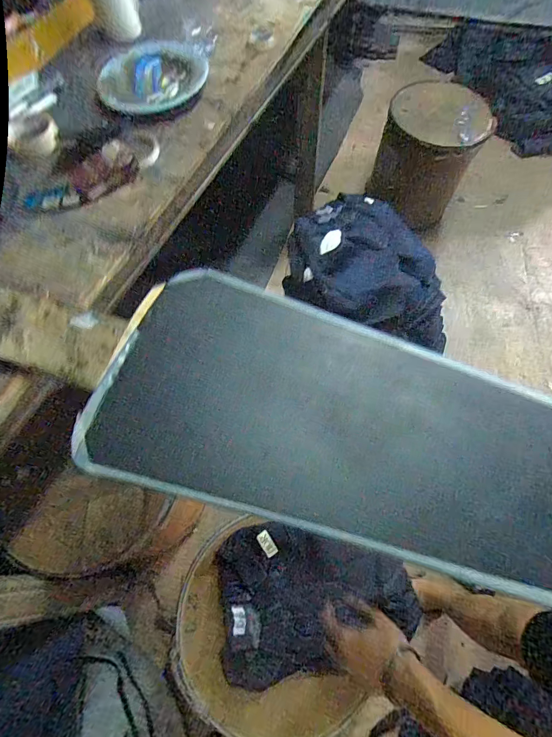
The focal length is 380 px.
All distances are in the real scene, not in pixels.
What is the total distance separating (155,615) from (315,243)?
109.8cm

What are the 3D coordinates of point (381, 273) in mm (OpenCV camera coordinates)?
(266, -240, 950)

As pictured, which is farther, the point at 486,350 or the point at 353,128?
the point at 353,128

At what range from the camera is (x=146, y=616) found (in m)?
1.04

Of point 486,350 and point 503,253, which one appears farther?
point 503,253

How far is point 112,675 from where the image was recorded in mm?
984

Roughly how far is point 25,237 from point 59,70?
0.36 m

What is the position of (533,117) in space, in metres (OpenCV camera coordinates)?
(1.181, -1.149, 1.720)

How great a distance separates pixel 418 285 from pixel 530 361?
0.70 meters

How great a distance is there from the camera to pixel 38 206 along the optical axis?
1.854ft

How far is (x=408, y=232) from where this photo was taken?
1.03m

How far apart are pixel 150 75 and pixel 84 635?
1293 mm

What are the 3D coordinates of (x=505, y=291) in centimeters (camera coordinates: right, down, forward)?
(91.2, -30.6, 149.1)

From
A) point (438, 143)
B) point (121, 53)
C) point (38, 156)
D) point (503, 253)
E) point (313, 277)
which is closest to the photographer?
point (38, 156)

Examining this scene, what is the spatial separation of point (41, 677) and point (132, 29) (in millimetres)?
1487

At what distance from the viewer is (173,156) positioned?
62.7 cm

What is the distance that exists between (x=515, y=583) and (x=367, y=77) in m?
1.59

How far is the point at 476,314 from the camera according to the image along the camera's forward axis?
143.1cm

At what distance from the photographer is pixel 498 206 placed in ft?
5.11

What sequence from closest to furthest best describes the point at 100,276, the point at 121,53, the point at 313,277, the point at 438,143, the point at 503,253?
the point at 100,276 → the point at 121,53 → the point at 313,277 → the point at 438,143 → the point at 503,253

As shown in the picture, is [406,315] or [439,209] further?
[439,209]

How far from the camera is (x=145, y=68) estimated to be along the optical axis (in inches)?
26.69

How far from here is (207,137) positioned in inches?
25.17
